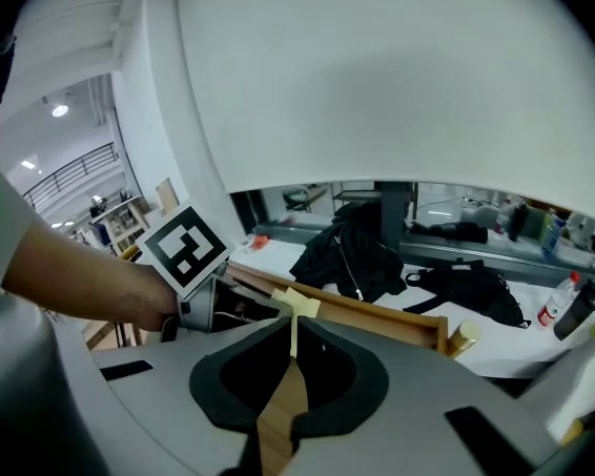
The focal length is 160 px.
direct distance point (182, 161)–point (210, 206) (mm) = 302
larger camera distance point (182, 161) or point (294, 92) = point (182, 161)
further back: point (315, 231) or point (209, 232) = point (315, 231)
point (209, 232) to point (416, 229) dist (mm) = 918
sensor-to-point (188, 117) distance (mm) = 649
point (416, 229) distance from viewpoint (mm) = 721
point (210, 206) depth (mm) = 868
